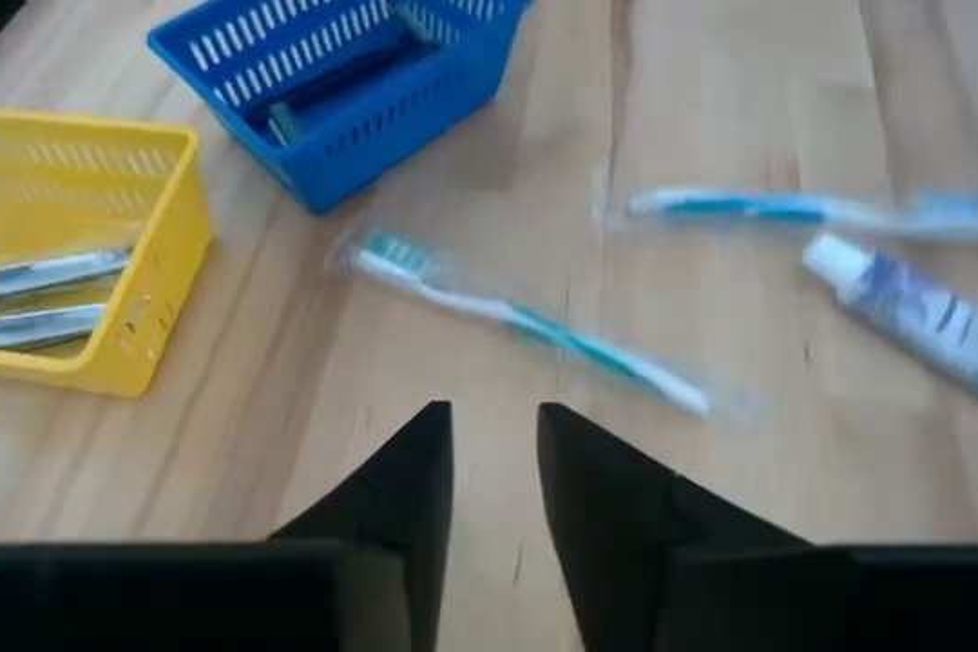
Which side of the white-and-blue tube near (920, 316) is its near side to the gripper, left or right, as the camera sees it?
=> left
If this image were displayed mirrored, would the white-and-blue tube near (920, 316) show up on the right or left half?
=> left
